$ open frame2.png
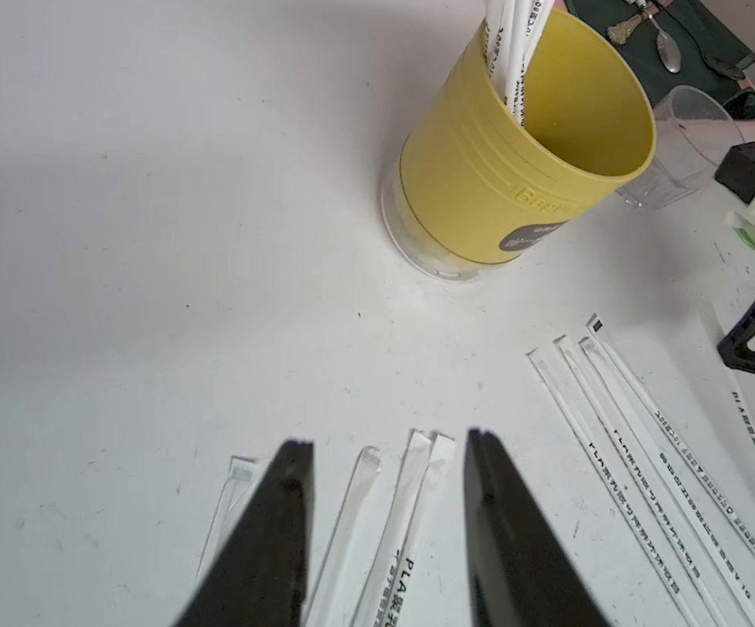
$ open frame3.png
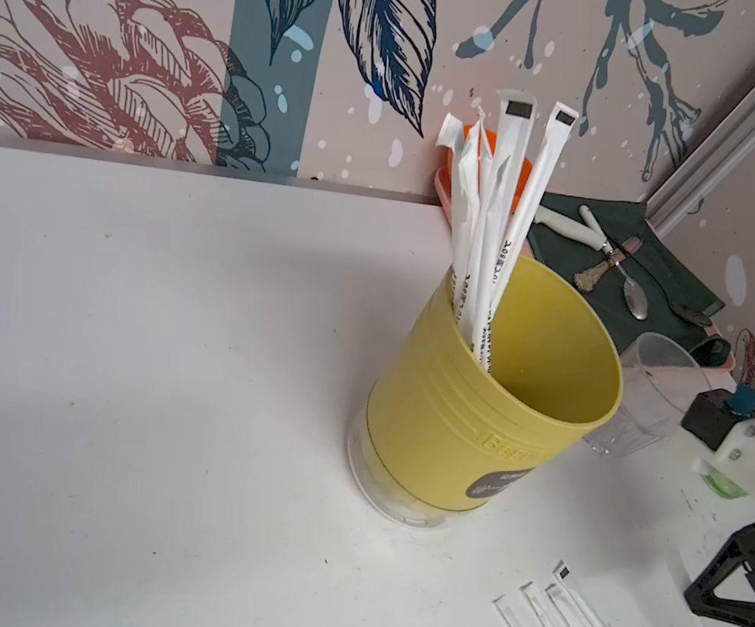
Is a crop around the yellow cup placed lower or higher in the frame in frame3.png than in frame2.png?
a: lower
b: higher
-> a
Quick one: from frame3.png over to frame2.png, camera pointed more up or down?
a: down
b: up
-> a
